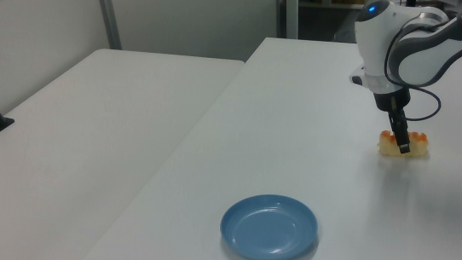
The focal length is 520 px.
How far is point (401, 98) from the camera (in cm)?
112.9
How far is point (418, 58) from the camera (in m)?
0.941
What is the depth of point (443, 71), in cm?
95.4
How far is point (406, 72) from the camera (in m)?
0.964
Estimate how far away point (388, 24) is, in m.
1.018
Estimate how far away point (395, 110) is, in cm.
114.6
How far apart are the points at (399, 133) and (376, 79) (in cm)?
13.5
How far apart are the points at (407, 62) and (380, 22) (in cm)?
11.5
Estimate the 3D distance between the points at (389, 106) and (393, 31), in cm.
17.7
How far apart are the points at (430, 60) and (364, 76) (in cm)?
20.5
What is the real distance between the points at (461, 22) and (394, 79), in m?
0.216
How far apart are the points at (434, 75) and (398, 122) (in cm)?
19.5
